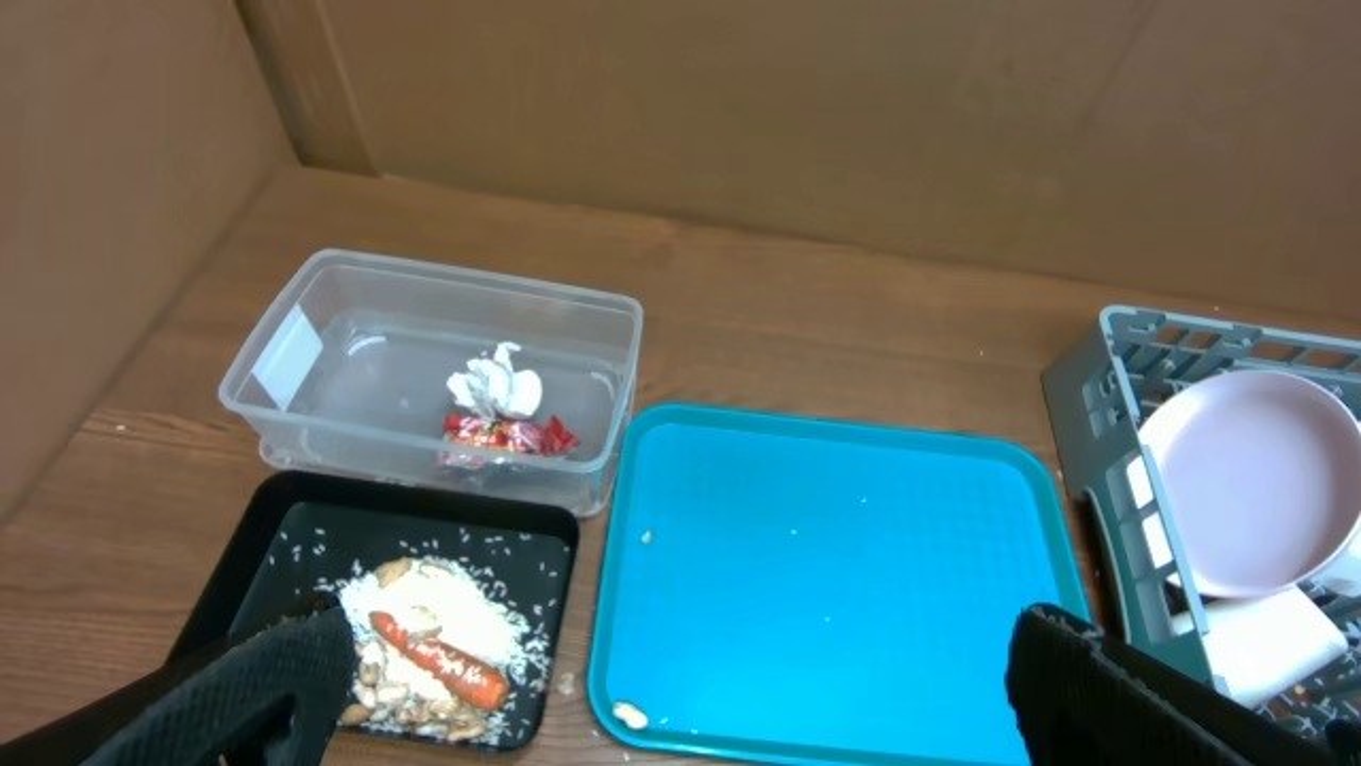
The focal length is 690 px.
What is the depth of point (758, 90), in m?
0.711
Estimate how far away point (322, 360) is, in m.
0.651
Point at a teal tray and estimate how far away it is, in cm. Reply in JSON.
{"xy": [834, 552], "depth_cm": 61.0}
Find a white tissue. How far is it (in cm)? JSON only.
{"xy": [494, 390], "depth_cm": 61.5}
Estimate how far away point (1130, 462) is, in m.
0.594
